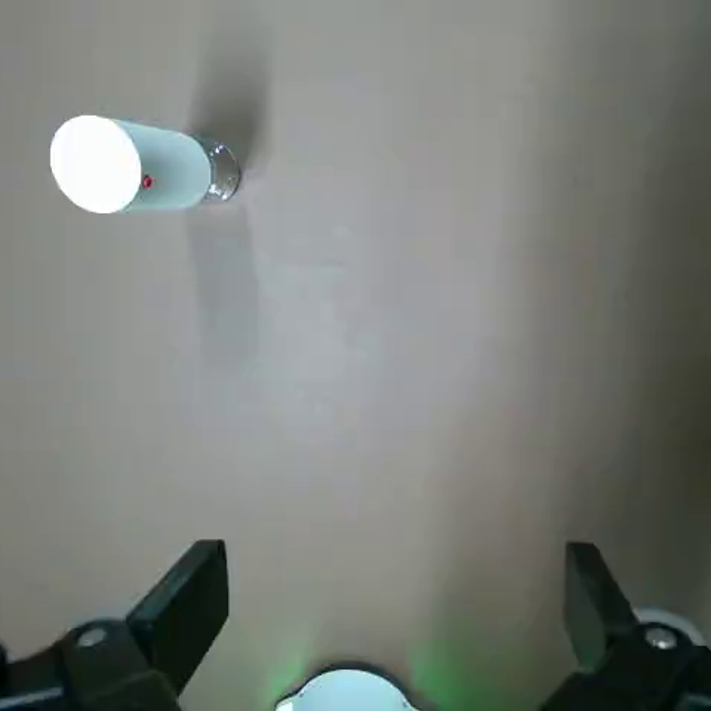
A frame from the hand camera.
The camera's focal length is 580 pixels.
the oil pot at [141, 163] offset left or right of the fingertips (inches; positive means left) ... 7.0
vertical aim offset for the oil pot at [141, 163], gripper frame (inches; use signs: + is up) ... 5.9
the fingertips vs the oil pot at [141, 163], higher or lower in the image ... lower
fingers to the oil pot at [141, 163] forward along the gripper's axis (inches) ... 8.8
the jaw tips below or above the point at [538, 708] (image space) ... above
